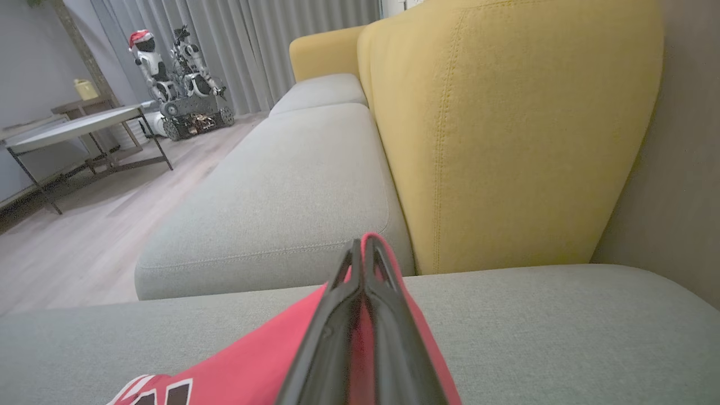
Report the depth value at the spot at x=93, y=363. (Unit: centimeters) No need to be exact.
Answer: 31
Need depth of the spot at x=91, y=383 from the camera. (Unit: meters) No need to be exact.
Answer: 0.28
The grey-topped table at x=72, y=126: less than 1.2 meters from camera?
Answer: No.
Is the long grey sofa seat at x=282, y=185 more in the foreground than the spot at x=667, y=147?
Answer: No.
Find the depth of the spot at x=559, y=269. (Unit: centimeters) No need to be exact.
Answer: 36
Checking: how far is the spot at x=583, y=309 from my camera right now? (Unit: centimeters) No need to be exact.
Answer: 29
